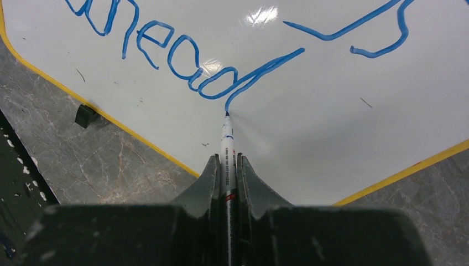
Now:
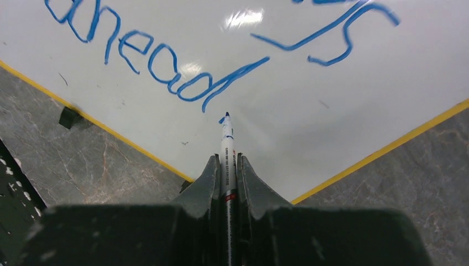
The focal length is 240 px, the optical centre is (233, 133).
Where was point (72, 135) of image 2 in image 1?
[88, 134]
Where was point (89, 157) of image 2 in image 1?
[105, 158]
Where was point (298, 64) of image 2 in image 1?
[339, 56]
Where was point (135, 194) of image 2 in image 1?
[151, 197]
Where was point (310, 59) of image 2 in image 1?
[353, 50]
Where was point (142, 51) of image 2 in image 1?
[161, 44]
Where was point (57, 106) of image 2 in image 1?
[73, 104]
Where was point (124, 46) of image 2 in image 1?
[142, 39]
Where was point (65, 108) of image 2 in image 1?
[81, 106]
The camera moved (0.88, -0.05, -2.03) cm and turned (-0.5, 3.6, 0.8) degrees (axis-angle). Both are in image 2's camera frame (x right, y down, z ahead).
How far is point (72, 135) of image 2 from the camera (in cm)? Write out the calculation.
Match in image 1: (88, 134)
Lens distortion: small
With the camera's turn undone = (88, 134) rotated by (0.5, -3.6, -0.8) degrees = (67, 134)
Shift in x = 67 − 72 = -5 px, too small to triangulate
Depth ≈ 27.7 cm
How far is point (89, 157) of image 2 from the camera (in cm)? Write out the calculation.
Match in image 1: (105, 158)
Lens distortion: small
With the camera's turn undone = (105, 158) rotated by (0.5, -3.6, -0.8) degrees = (85, 159)
Shift in x = 85 − 89 = -4 px, too small to triangulate
Depth ≈ 28.3 cm
